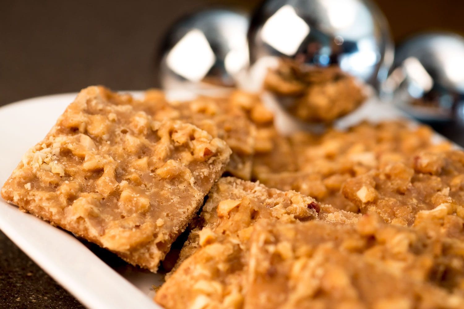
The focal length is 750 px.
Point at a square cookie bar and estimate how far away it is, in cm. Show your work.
Location: (213, 124)
Edge pixels: (148, 90), (253, 149)
Apparent span = √((253 − 148)² + (149 − 90)²) = 120 px
Actual span ≈ 5.2 cm
Depth = focal length × actual span / apparent span = 750 × 5.2 / 120 = 32.5 cm
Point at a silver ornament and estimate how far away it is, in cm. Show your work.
Location: (204, 52)
Edge pixels: (161, 81), (248, 21)
Apparent span = √((248 − 161)² + (81 − 21)²) = 106 px
Actual span ≈ 5.9 cm
Depth = focal length × actual span / apparent span = 750 × 5.9 / 106 = 41.7 cm
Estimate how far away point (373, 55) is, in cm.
37.0
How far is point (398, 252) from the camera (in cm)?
24.3
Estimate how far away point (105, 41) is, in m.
0.538
